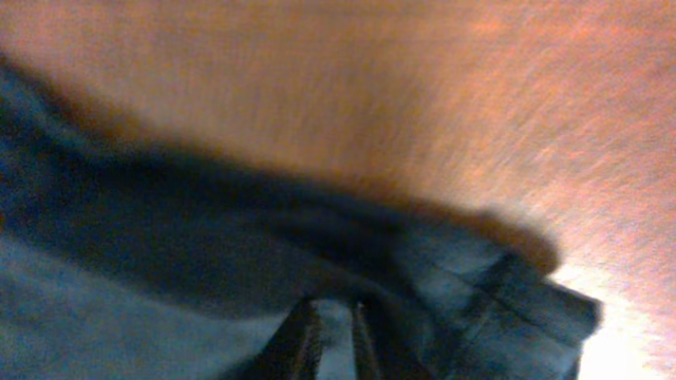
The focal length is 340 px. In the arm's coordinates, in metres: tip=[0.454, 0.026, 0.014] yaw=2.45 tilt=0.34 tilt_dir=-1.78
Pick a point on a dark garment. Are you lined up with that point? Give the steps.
Dark garment: at (167, 248)
Going straight down, the gripper lands at: (343, 289)
Error right in the image: about -0.064 m
Error up in the image: about 0.010 m
Image right, in the arm's axes = (cos(yaw), sin(yaw)) = (cos(2.45), sin(2.45)) = (-0.770, 0.638)
Image up, in the arm's axes = (-sin(yaw), cos(yaw)) = (-0.638, -0.770)
Move = error right * image right + error up * image up = -0.064 * (-0.770, 0.638) + 0.010 * (-0.638, -0.770) = (0.043, -0.049) m
Target = tip + move = (0.454, 0.026) + (0.043, -0.049) = (0.497, -0.023) m
Length of the move = sqrt(0.043^2 + (-0.049)^2) = 0.065 m
Lined up (within 0.02 m)? 0.065 >= 0.02, so no
